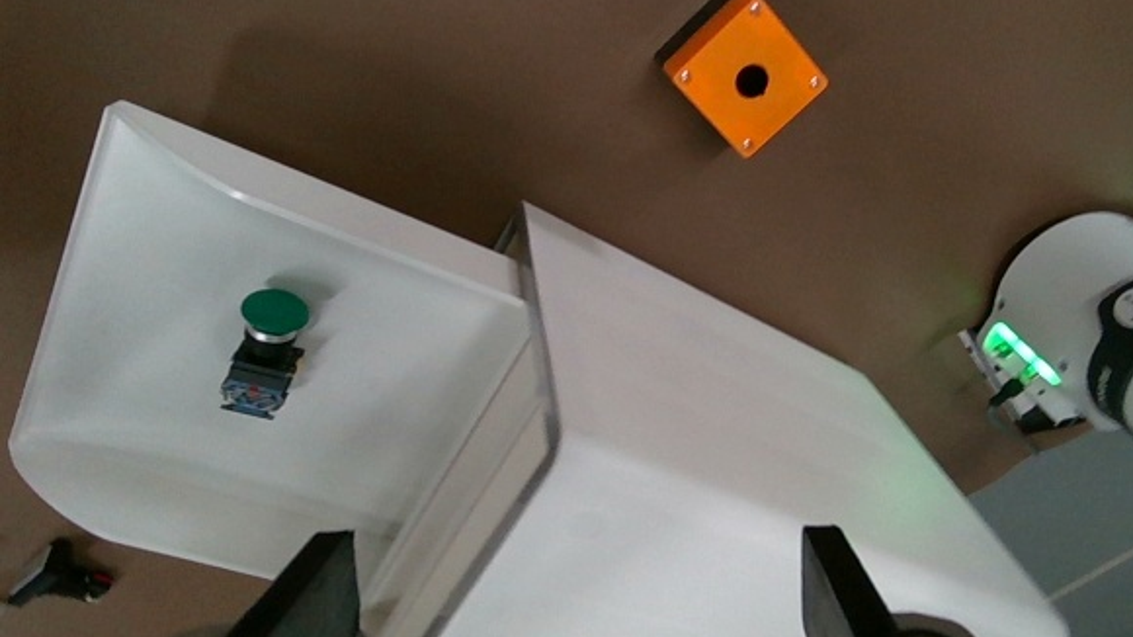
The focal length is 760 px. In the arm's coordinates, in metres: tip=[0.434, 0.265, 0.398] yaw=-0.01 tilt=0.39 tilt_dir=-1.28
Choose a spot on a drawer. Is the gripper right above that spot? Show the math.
Drawer: at (137, 284)
Going straight down, the gripper lands at: (535, 77)
Gap right in the picture ≈ -0.254 m
Gap up in the picture ≈ -0.098 m
Picture right, in the arm's axes = (cos(yaw), sin(yaw)) = (cos(-0.01), sin(-0.01)) = (1.000, -0.010)
Picture up, in the arm's axes = (-sin(yaw), cos(yaw)) = (0.010, 1.000)
Move = gap right × picture right + gap up × picture up = -0.254 × (1.000, -0.010) + (-0.098) × (0.010, 1.000) = (-0.255, -0.095) m
Target = tip + move = (0.434, 0.265) + (-0.255, -0.095) = (0.179, 0.170) m
Length of the move = √((-0.255)² + (-0.095)²) = 0.272 m
Lined up (within 0.02 m)? 0.272 ≥ 0.02, so no
